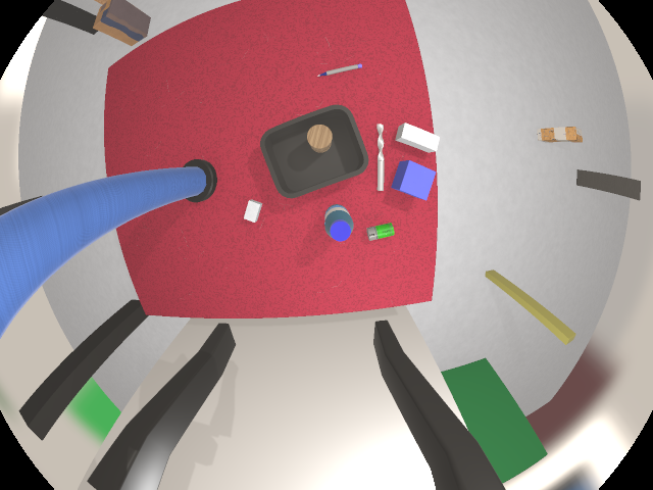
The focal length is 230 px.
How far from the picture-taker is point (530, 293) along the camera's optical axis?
4.492 ft

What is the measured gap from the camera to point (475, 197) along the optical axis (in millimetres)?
1142

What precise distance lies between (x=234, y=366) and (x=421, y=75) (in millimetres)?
858

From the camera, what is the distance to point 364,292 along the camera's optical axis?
1.622 ft

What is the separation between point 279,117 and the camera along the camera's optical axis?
382 millimetres

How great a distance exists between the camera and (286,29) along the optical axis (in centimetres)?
31.6

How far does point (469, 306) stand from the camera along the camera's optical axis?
1378 millimetres

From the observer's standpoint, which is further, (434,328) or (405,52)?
(434,328)

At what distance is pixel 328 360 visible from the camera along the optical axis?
0.562 metres

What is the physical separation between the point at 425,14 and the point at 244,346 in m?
1.937

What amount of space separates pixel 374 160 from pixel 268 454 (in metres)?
0.617

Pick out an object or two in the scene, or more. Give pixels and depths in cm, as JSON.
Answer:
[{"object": "battery", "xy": [380, 231], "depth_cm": 42.5}, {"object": "bin", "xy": [310, 162], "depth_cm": 40.7}, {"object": "block", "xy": [253, 210], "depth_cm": 42.1}, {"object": "cube", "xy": [413, 179], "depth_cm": 36.5}, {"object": "bottle", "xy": [339, 226], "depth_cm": 32.5}, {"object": "cylinder", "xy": [319, 138], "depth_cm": 32.6}]

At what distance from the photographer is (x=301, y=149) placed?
0.399 m

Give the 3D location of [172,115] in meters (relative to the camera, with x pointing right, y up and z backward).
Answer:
(-0.341, 0.286, -0.367)

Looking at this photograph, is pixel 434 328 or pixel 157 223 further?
pixel 434 328

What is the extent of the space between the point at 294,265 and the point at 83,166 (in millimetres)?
2142

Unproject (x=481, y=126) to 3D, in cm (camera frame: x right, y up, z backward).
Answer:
(91.9, 70.7, -100.5)

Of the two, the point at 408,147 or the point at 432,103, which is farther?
the point at 432,103
